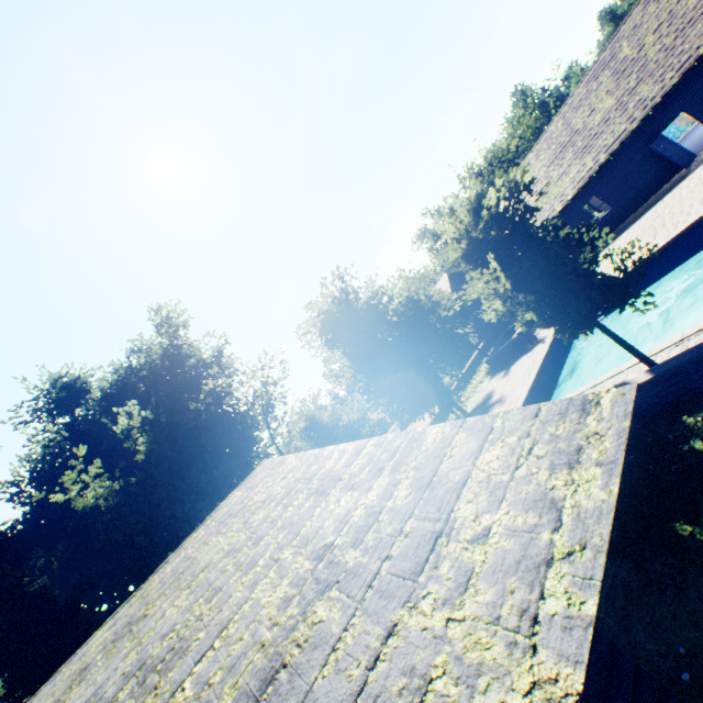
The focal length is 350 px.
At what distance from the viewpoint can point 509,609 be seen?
1620 mm

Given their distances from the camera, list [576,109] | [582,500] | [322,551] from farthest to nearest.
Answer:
[576,109], [322,551], [582,500]

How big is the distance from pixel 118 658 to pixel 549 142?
108 ft

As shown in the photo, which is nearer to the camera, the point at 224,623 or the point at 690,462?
the point at 224,623

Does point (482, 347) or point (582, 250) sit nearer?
point (582, 250)

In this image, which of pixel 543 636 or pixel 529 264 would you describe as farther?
pixel 529 264

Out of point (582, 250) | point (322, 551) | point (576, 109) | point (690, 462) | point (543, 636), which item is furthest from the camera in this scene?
point (576, 109)

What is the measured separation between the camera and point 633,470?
6.85m

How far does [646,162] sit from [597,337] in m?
11.4

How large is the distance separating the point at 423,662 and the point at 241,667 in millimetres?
1697

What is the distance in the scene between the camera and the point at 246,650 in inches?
107

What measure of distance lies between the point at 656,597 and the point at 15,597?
40.4 m

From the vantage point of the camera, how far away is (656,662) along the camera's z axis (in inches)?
170

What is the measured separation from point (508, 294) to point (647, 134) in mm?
20069

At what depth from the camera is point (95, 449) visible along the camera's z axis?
1569 inches

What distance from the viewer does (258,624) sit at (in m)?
2.90

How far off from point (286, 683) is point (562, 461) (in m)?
2.17

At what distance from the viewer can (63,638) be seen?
89.5 feet

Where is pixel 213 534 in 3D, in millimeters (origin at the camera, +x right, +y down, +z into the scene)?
(-2381, 3158, 6070)

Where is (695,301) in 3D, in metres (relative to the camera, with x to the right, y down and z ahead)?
(13.20, -1.92, 13.47)

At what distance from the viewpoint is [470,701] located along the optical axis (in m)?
1.42

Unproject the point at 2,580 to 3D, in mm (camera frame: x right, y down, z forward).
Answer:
(-27471, 18040, 27688)

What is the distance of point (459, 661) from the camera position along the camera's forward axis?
5.18 ft
